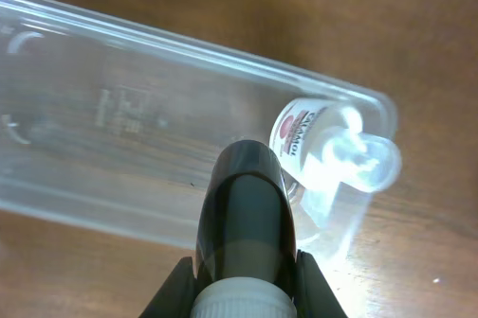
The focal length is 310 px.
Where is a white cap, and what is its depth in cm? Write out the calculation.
Location: (242, 305)
Endpoints: (193, 305), (293, 305)
Size in pixels = 293 - 193 = 100 px
Real size: about 2.2 cm
Distance = focal length * real size / size in pixels = 310 * 2.2 / 100 = 6.8 cm
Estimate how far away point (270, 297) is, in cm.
6.9
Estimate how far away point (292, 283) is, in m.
0.075
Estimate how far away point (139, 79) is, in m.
0.281
